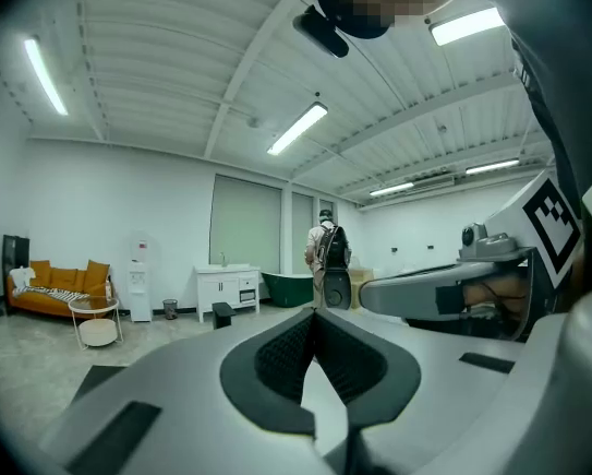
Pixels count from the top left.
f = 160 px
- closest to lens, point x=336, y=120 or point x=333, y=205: point x=336, y=120
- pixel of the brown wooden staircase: No brown wooden staircase in this image.
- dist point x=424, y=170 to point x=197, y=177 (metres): 4.98
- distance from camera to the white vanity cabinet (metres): 2.67
